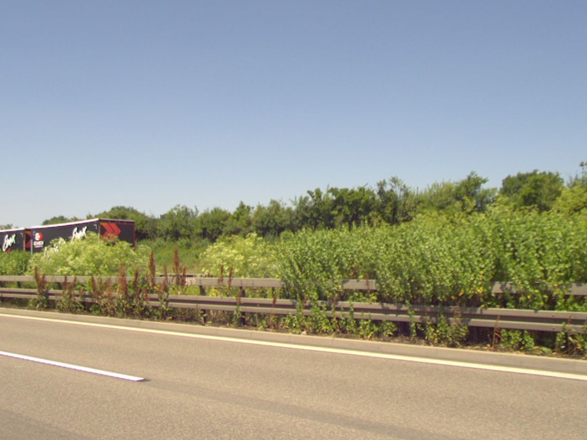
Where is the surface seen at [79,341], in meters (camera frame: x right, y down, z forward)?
(-4.43, 2.44, 11.39)

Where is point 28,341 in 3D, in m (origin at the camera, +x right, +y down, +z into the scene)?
(-5.43, 2.42, 11.24)

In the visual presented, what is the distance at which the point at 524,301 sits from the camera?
9548 mm

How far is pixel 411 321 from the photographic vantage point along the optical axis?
1000cm

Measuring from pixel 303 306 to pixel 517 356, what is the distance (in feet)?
13.1

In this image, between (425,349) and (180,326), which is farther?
(180,326)

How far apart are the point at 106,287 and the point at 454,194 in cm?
2676

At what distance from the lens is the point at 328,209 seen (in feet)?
141

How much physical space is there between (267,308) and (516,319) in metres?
5.03

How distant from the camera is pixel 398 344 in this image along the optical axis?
9.90 metres

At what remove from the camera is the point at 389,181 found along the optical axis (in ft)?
131

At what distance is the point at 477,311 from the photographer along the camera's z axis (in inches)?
372

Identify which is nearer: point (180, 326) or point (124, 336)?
point (124, 336)

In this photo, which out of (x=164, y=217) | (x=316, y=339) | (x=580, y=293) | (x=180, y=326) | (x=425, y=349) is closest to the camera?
(x=580, y=293)

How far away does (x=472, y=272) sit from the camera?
9486 mm

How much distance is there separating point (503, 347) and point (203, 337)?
5982mm

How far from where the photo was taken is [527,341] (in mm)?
9158

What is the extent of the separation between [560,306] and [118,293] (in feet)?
34.7

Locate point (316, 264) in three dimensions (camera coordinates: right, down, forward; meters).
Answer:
(0.44, 0.85, 11.33)

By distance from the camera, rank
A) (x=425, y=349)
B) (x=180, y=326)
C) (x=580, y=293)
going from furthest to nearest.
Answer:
1. (x=180, y=326)
2. (x=425, y=349)
3. (x=580, y=293)

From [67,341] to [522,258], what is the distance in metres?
8.81

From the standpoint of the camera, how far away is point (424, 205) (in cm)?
3744

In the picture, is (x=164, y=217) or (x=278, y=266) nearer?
(x=278, y=266)
